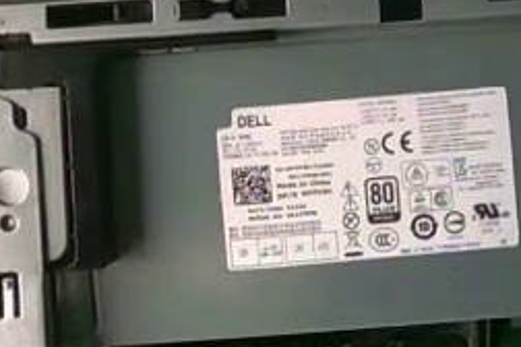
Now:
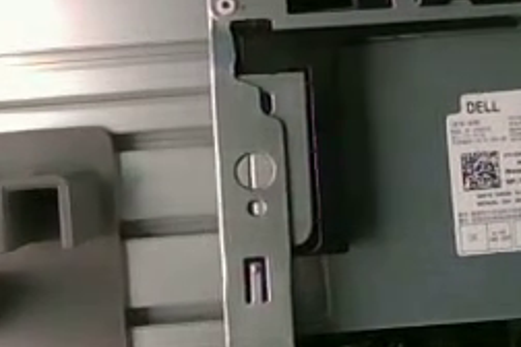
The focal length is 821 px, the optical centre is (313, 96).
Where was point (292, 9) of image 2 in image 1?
[51, 23]
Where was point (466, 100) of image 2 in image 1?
[237, 114]
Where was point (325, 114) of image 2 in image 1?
[84, 129]
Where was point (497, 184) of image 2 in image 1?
[268, 199]
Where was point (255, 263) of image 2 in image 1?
[7, 278]
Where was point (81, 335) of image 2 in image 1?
out of view
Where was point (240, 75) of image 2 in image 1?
out of view
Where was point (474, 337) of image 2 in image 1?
[332, 346]
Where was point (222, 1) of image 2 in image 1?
out of view
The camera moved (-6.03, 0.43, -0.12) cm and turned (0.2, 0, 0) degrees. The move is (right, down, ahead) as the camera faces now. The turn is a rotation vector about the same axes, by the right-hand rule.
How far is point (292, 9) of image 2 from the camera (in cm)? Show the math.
Same point in image 1: (51, 23)
Lens distortion: small
Corrected for the turn = (51, 23) rotated by (-0.2, 0, 0) degrees = (51, 26)
Shift in x = 51 - 292 = -241 px
Pixels from centre = 51 - 313 = -262 px
Depth = (focal length · move right - pixels from centre · move ahead) / shift = (821 · (-6.03) - (-262) · (-0.12)) / (-241) = (-4950.63 - 31.44) / (-241) = -4982.07 / (-241) = 20.7 cm
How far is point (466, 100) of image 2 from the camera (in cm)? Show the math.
Same point in image 1: (237, 114)
Lens distortion: small
Corrected for the turn = (237, 114) rotated by (-0.2, 0, 0) degrees = (237, 117)
Shift in x = 237 - 466 = -229 px
Pixels from centre = 237 - 313 = -76 px
Depth = (focal length · move right - pixels from centre · move ahead) / shift = (821 · (-6.03) - (-76) · (-0.12)) / (-229) = (-4950.63 - 9.12) / (-229) = -4959.75 / (-229) = 21.7 cm
